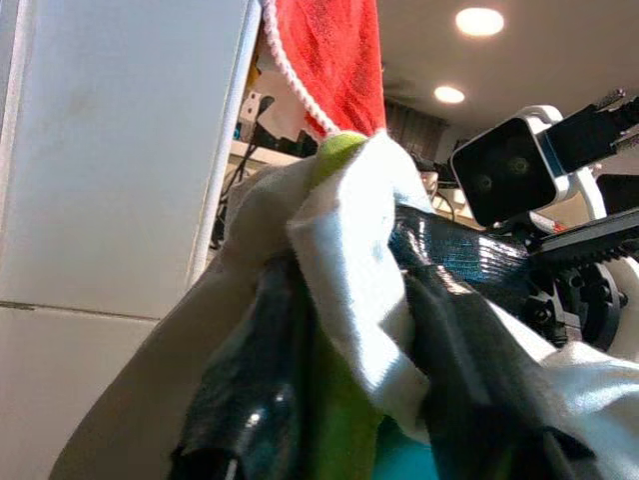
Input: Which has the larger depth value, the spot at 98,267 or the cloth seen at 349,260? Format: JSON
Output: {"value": "spot at 98,267"}
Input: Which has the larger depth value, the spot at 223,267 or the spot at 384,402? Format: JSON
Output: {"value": "spot at 223,267"}
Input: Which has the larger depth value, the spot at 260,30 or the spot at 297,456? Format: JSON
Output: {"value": "spot at 260,30"}
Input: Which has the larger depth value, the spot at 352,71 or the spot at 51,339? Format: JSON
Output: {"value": "spot at 352,71"}
